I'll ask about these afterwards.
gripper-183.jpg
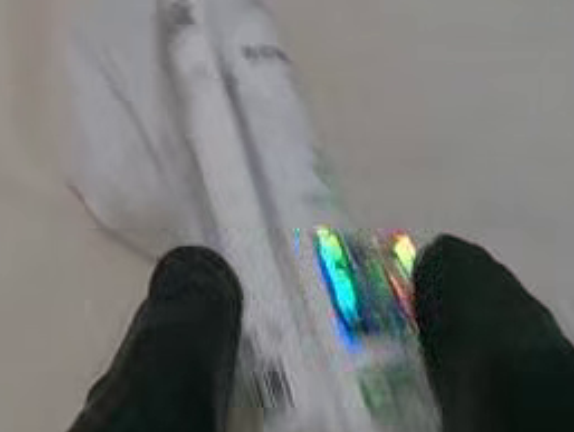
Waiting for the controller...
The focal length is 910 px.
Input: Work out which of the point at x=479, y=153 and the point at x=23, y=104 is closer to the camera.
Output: Between the point at x=479, y=153 and the point at x=23, y=104, the one that comes first in depth is the point at x=479, y=153.
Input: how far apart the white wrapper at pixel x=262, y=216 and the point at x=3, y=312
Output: The point at x=3, y=312 lies at a distance from the white wrapper at pixel x=262, y=216 of about 0.07 m.
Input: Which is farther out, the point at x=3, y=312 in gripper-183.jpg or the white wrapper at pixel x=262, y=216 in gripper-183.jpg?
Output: Comparing how far the point at x=3, y=312 in gripper-183.jpg and the white wrapper at pixel x=262, y=216 in gripper-183.jpg are from the camera, the farther is the point at x=3, y=312 in gripper-183.jpg.
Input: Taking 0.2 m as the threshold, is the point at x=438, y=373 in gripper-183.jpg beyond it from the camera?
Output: no
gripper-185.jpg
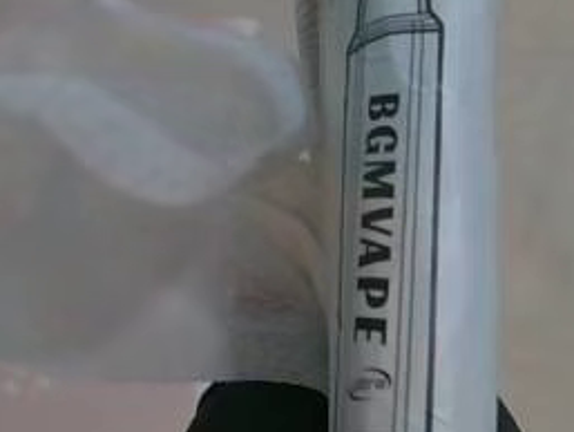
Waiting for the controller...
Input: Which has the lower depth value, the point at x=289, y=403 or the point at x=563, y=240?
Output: From the camera's viewpoint, the closer of the point at x=289, y=403 and the point at x=563, y=240 is the point at x=289, y=403.
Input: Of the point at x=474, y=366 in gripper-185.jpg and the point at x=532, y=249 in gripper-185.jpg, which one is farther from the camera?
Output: Between the point at x=532, y=249 in gripper-185.jpg and the point at x=474, y=366 in gripper-185.jpg, the object deeper in the scene is the point at x=532, y=249 in gripper-185.jpg.
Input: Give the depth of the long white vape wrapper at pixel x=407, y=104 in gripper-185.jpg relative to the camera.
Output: The long white vape wrapper at pixel x=407, y=104 in gripper-185.jpg is at a depth of 0.07 m.
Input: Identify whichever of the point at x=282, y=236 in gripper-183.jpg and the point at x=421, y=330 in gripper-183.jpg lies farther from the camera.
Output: Between the point at x=421, y=330 in gripper-183.jpg and the point at x=282, y=236 in gripper-183.jpg, the one that lies farther from the camera is the point at x=282, y=236 in gripper-183.jpg.
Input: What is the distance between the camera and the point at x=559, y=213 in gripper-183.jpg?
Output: The point at x=559, y=213 in gripper-183.jpg sits 0.18 m from the camera.
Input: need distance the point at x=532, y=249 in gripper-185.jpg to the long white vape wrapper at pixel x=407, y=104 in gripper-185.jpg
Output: The point at x=532, y=249 in gripper-185.jpg and the long white vape wrapper at pixel x=407, y=104 in gripper-185.jpg are 0.64 m apart.
